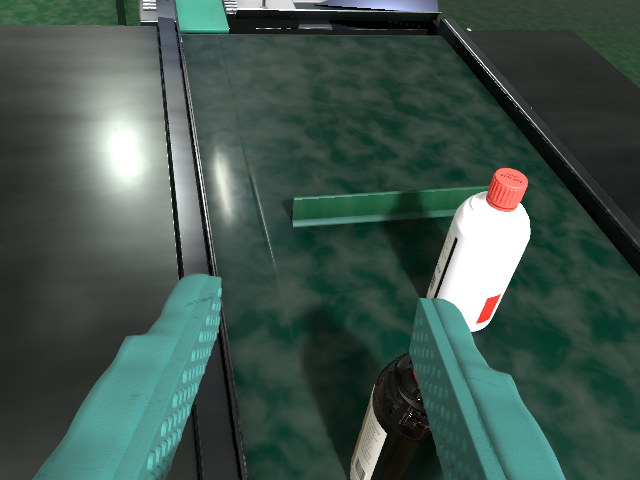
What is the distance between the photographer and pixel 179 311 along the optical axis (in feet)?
0.459

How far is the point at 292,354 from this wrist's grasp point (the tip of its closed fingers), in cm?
43.0

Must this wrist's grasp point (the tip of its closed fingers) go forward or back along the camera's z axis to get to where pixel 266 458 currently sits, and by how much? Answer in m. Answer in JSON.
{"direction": "forward", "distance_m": 0.340}

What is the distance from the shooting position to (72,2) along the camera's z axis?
9.135 feet

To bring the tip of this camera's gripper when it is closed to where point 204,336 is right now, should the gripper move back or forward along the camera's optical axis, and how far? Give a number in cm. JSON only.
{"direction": "back", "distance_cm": 2.8}

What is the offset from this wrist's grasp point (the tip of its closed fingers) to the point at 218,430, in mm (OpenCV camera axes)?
(-83, 137, 334)

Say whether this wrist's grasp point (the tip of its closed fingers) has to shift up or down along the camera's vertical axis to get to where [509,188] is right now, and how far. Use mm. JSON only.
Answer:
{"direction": "up", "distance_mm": 65}

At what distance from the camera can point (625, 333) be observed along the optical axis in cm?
65.7

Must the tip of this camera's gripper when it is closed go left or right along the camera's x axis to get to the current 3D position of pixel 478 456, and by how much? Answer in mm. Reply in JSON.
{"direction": "right", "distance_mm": 27}

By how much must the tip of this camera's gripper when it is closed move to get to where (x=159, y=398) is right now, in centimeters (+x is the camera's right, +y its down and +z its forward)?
(-2.8, 0.8, -5.9)

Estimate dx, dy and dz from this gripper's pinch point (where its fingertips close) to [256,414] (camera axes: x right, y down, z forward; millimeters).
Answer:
(-55, 133, 369)

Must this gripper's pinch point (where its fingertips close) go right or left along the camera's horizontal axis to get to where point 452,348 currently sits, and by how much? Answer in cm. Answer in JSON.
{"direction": "right", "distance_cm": 3.1}

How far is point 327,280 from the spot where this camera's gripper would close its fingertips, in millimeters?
498

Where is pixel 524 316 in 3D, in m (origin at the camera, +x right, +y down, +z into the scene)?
(0.221, 0.083, 0.658)

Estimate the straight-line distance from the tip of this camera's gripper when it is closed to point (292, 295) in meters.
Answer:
0.478

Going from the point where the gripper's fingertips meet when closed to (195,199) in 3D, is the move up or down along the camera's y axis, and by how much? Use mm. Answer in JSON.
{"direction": "up", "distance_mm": 68}

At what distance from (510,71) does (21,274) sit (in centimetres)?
85.5

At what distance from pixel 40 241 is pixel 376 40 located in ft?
2.380

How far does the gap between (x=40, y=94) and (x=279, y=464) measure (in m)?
0.633

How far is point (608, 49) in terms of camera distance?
3.093 metres
